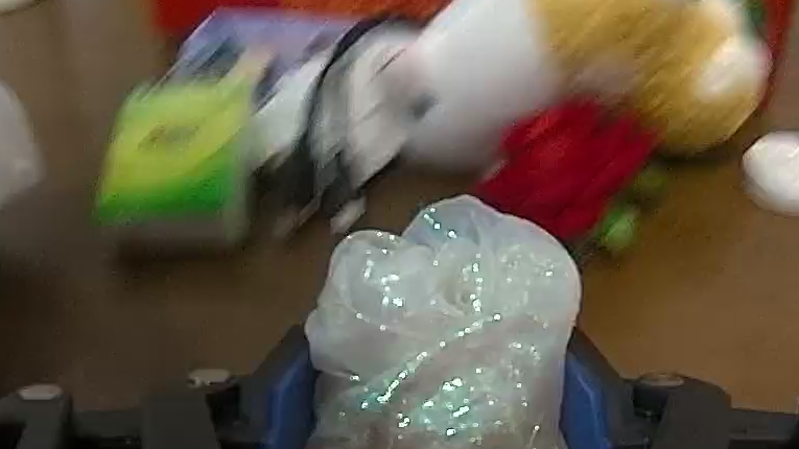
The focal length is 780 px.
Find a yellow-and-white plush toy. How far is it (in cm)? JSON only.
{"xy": [598, 8], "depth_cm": 23.1}
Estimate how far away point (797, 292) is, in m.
0.230
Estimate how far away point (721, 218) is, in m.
0.265
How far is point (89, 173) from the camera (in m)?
0.295
